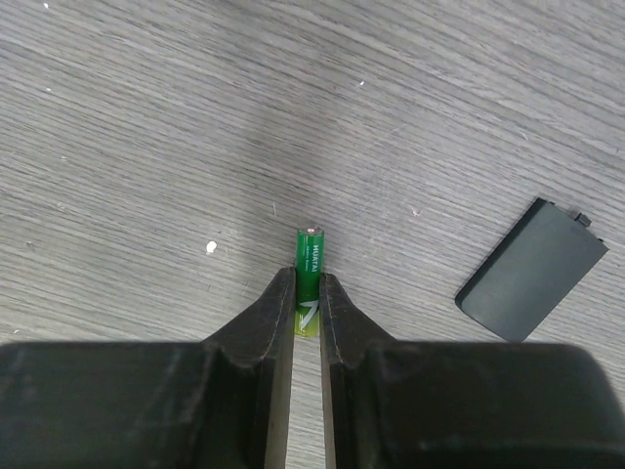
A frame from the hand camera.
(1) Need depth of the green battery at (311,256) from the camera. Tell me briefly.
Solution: The camera sees the green battery at (311,256) at a depth of 140mm.
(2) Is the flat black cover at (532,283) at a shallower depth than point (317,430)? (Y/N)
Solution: Y
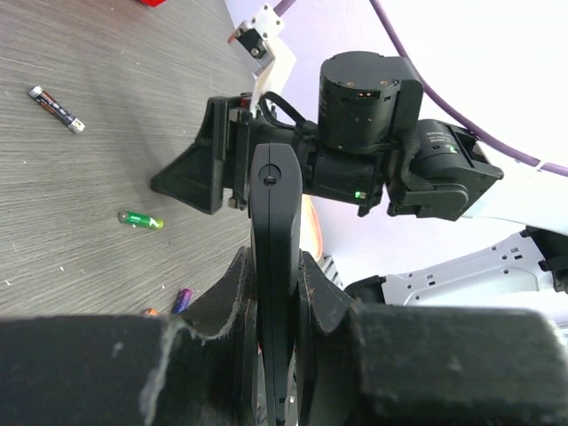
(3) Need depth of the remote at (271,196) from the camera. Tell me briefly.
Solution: The camera sees the remote at (271,196) at a depth of 93mm.
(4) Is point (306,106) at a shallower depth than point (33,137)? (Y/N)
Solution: N
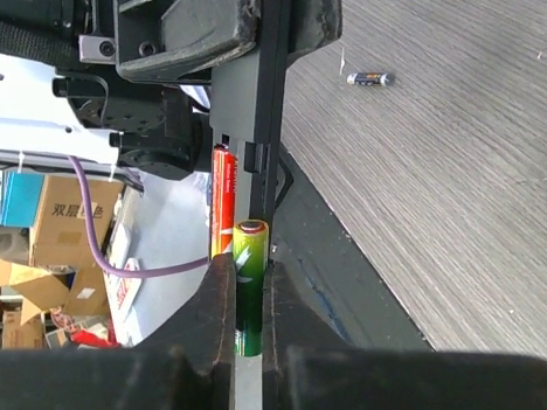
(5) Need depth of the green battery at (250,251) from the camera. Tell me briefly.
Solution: The camera sees the green battery at (250,251) at a depth of 131mm.
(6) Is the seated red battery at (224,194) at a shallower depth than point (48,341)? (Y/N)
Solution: Y
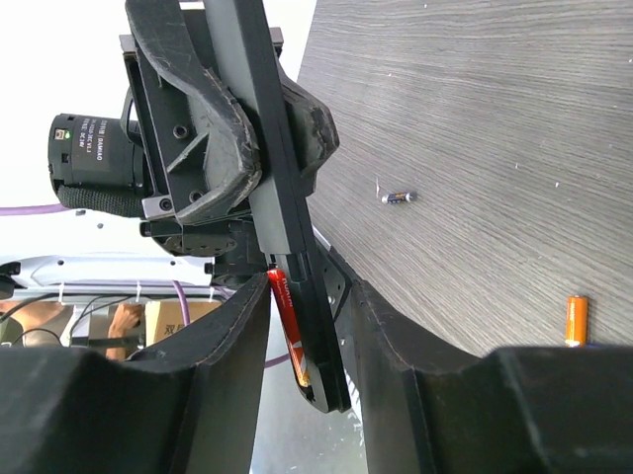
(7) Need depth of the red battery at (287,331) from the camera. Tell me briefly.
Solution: The camera sees the red battery at (287,331) at a depth of 135mm.
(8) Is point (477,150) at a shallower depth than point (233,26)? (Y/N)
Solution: N
